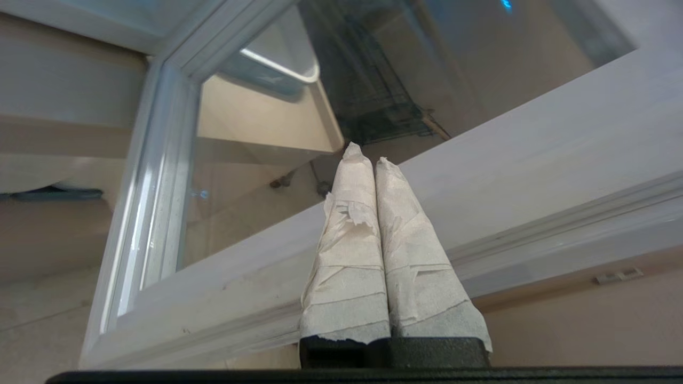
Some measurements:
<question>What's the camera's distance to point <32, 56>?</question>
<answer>Its depth is about 13.5 inches.</answer>
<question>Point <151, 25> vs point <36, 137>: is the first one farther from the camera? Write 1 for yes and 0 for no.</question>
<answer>1</answer>
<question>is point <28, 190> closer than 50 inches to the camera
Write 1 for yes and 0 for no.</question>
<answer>1</answer>
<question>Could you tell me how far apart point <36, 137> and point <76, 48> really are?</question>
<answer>My estimate is 4.3 inches.</answer>
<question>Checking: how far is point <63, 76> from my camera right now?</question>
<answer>Approximately 14.2 inches.</answer>
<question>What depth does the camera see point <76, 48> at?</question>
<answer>It's roughly 15.1 inches from the lens.</answer>
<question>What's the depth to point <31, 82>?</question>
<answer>It's about 13.2 inches away.</answer>
